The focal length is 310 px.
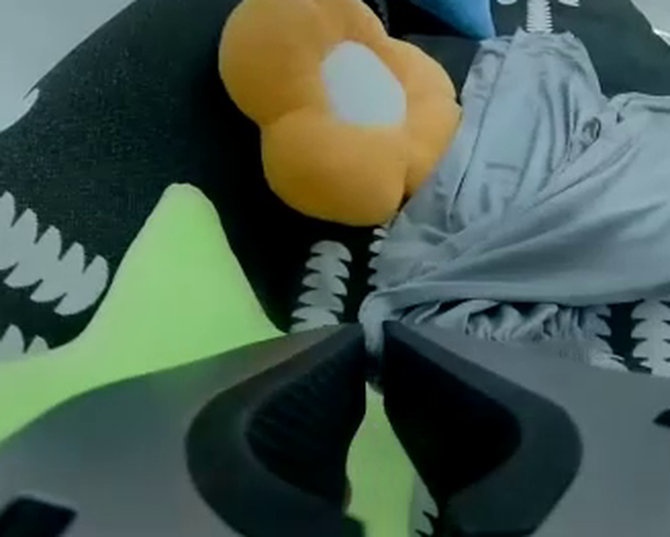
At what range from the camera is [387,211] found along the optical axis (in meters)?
0.30

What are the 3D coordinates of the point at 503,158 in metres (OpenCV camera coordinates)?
(0.190, -0.116, 0.298)

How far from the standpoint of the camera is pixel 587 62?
309 millimetres

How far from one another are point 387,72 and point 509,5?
413mm

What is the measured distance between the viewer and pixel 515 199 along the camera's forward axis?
27.6cm

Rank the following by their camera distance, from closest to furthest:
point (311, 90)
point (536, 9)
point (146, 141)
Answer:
point (146, 141), point (311, 90), point (536, 9)

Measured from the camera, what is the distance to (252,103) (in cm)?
22.7

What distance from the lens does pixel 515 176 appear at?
287 mm

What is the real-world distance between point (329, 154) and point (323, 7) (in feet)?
0.58

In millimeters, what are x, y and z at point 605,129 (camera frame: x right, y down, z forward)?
(321, -143, 256)

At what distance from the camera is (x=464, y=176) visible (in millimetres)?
302

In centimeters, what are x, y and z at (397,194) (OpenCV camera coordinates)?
(6.2, -7.2, 29.7)

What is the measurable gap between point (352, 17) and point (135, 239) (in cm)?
33.0

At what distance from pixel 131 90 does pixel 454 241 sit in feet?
1.02

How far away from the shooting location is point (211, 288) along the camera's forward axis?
0.20 metres

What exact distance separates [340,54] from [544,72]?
0.32m

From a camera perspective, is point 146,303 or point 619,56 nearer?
point 146,303

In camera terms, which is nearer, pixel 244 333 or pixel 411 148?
pixel 244 333

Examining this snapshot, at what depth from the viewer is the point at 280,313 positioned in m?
0.32

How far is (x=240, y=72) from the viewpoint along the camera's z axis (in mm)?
210

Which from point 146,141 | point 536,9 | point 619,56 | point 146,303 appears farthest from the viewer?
point 536,9

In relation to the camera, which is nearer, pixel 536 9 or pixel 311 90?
pixel 311 90

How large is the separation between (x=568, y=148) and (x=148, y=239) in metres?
0.41
